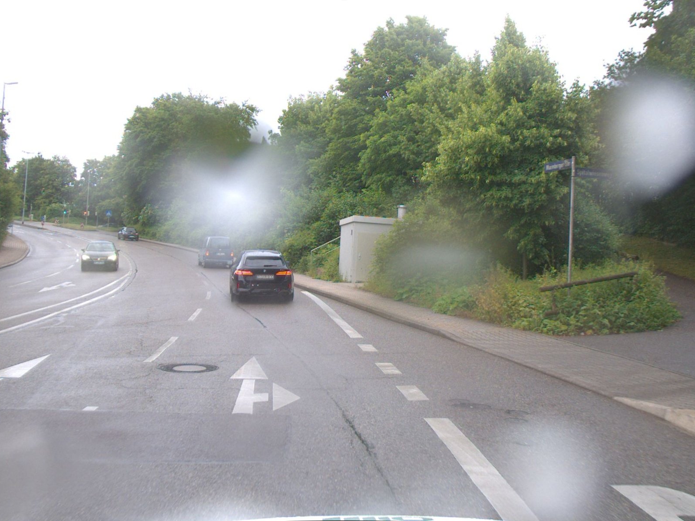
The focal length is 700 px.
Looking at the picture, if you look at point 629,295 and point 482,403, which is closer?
point 482,403

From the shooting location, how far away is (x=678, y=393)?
27.3 ft

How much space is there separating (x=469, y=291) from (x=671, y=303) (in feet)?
15.6

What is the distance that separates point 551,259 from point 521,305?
4970 millimetres

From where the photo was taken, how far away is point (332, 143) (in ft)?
170

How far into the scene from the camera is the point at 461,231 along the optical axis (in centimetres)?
1983

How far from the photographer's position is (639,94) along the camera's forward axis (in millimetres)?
25072

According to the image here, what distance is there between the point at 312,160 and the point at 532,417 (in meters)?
42.8

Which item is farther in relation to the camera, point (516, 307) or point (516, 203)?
point (516, 203)

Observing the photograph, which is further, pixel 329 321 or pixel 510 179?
pixel 510 179

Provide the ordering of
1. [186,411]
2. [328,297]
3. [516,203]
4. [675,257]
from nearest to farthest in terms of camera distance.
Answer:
[186,411], [516,203], [328,297], [675,257]

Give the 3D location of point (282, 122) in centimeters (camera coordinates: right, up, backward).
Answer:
(-546, 1110, -5889)

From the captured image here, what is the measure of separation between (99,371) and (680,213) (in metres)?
23.4

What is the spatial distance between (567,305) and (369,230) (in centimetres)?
1625

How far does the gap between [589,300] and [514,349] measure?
3.86 m

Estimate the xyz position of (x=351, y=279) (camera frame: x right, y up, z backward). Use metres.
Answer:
(0.16, -0.80, -30.25)

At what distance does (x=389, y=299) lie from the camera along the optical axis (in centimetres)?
2100

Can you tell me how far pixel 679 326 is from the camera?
14674 millimetres

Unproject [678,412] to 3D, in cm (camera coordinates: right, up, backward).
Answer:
(332, -145, -709)

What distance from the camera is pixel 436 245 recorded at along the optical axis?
2553 cm

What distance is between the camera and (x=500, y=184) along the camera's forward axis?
1917 centimetres

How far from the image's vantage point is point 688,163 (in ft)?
80.5

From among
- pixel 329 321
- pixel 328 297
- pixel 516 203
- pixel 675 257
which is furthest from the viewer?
pixel 675 257
